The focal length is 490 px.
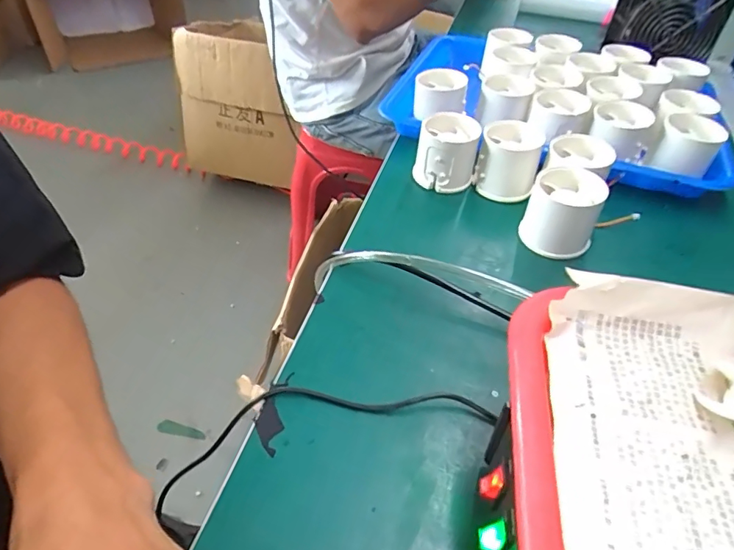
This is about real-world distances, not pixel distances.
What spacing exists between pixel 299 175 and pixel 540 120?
0.760 metres

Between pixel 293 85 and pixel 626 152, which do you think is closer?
pixel 626 152

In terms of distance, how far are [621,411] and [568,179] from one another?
0.759 feet

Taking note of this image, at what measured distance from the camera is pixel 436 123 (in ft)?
1.467

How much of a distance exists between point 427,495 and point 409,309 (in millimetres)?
131

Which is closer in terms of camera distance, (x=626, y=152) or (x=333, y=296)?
(x=333, y=296)

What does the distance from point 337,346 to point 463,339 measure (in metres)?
0.086

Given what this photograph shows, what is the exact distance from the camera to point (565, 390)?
201 mm

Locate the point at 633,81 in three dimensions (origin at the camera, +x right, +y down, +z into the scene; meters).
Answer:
(0.281, -0.204, 0.514)

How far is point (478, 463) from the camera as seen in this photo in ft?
0.882

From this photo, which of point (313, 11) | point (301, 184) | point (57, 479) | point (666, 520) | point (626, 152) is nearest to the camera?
point (666, 520)

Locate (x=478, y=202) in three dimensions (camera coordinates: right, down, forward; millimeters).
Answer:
(102, -66, 446)

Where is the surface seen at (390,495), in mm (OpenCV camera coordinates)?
(12, 116, 255)

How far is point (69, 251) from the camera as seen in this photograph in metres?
0.330

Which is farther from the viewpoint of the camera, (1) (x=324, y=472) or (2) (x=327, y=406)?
(2) (x=327, y=406)

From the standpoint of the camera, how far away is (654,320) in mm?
222

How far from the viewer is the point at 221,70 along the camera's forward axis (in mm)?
1384

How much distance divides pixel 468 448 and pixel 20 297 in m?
0.284

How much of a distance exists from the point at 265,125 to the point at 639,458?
4.642 ft

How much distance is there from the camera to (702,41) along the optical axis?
0.622m

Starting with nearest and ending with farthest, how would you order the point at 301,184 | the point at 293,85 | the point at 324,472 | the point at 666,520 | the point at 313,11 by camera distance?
the point at 666,520 < the point at 324,472 < the point at 313,11 < the point at 293,85 < the point at 301,184

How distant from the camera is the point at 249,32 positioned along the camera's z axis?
1666 mm

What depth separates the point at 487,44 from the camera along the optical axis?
60.0 cm
